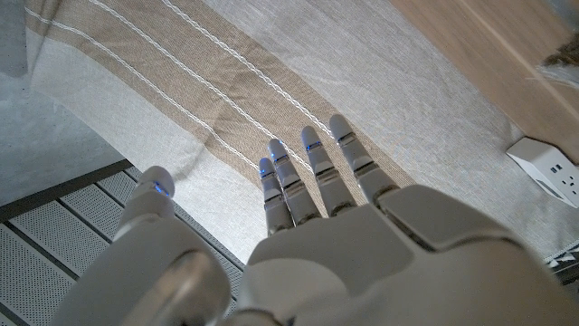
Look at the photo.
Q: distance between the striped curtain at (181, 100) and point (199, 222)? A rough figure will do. 16 in
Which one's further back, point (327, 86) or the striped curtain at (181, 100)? the striped curtain at (181, 100)
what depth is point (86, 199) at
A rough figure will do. 49 in
